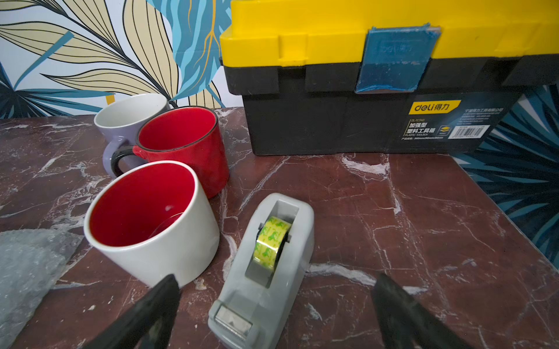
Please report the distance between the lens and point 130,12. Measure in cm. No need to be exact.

35 cm from the camera.

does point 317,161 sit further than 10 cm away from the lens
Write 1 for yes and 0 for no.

1

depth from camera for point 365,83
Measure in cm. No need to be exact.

21 cm.

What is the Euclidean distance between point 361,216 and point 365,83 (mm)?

About 140 mm.

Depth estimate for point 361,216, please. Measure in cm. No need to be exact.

I'd estimate 23 cm.

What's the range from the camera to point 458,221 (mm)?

Approximately 218 mm.

